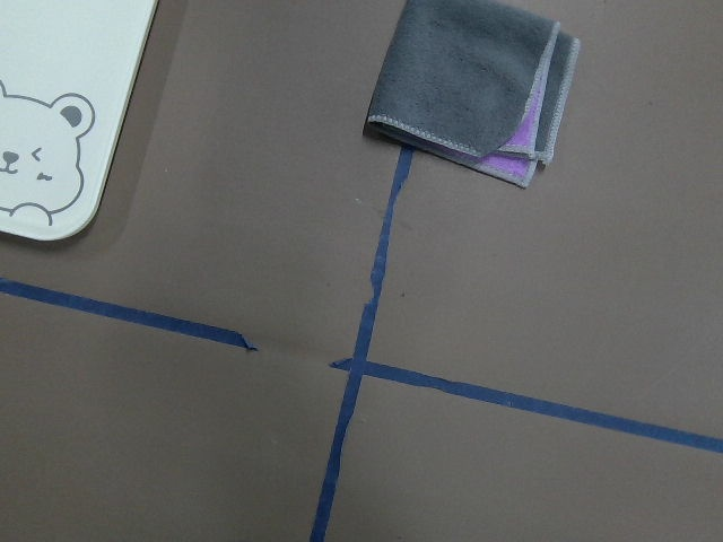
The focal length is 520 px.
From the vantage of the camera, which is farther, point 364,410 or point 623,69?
point 623,69

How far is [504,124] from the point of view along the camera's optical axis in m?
0.382

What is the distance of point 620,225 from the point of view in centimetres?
39.3

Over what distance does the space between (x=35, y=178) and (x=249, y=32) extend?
0.625ft

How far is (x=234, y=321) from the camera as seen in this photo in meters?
0.376

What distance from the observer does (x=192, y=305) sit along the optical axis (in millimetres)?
376

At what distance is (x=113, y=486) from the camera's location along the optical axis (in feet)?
1.189

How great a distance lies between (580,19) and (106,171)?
376 millimetres

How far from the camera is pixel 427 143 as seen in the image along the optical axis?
0.388m

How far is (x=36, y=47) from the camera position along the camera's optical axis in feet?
1.272

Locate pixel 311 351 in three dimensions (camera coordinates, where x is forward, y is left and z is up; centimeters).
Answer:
(37.6, 3.7, -5.9)

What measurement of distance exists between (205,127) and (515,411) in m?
0.309

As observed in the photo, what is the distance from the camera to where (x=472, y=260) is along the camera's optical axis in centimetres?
38.6

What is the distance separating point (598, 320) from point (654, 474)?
4.64 inches

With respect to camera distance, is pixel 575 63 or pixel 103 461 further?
pixel 575 63

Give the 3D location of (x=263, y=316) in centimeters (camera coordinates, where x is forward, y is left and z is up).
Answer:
(37.7, 7.2, -3.4)

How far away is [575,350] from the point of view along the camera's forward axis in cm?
38.3

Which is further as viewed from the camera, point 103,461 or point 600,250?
point 600,250

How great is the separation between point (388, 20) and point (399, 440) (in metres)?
0.315

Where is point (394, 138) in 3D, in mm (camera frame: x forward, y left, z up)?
(392, -24, 98)

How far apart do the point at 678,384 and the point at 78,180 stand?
1.523 ft
